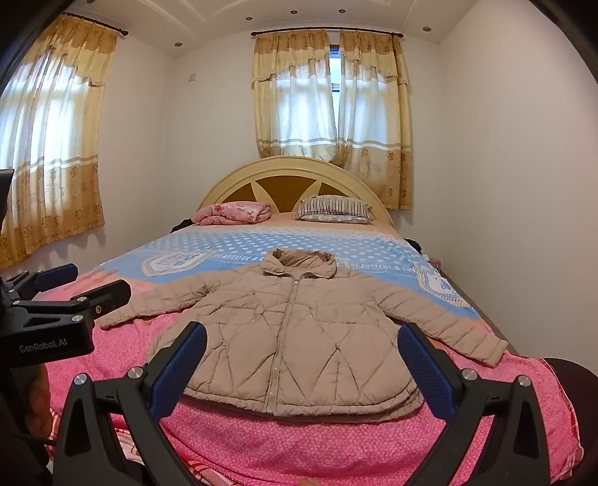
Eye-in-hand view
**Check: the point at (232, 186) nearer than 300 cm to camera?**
yes

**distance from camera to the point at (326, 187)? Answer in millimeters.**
~2002 mm

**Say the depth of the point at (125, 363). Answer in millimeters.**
~338 mm

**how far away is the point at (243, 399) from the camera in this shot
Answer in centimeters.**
~28.2 cm

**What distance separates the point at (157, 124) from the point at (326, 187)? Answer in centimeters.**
~201.9 cm

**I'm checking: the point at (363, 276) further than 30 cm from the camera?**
yes

